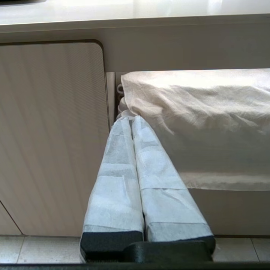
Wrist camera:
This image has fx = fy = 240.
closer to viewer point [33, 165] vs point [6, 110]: point [6, 110]
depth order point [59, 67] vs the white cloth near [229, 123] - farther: white cloth near [229, 123]
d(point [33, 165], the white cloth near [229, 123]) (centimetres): 59.9
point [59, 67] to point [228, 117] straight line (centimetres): 52.3
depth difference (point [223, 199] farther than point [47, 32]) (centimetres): 40.8
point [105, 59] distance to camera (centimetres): 49.2
